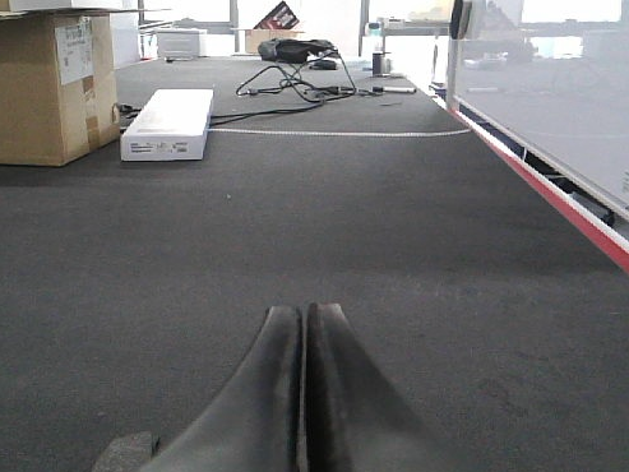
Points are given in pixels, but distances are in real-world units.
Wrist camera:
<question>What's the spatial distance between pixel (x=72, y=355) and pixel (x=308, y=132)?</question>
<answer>About 37.0 in.</answer>
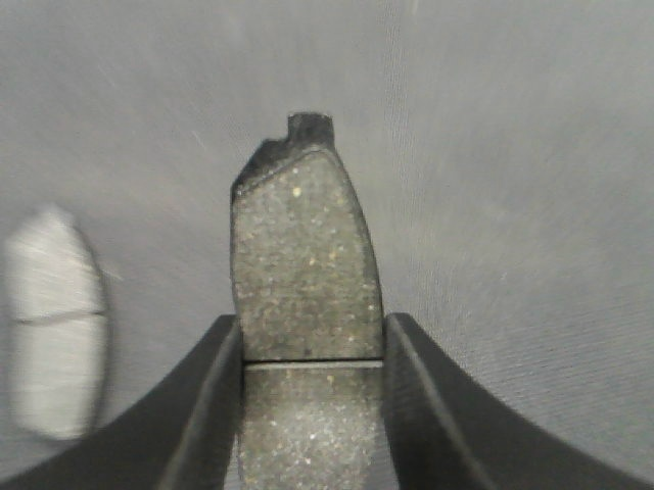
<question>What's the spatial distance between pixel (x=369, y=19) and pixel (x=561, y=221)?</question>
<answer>About 6.5 in.</answer>
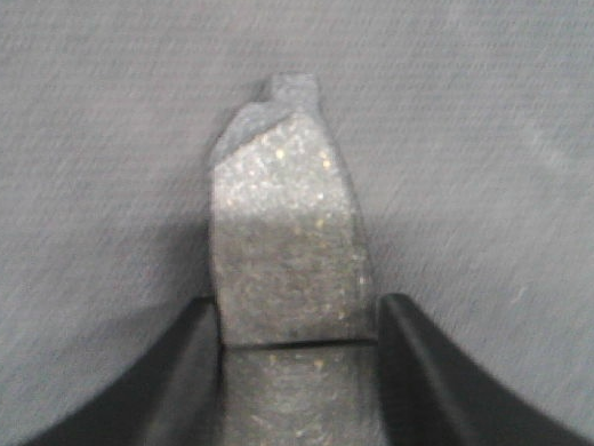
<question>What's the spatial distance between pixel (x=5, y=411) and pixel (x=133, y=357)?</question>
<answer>About 1.2 in.</answer>
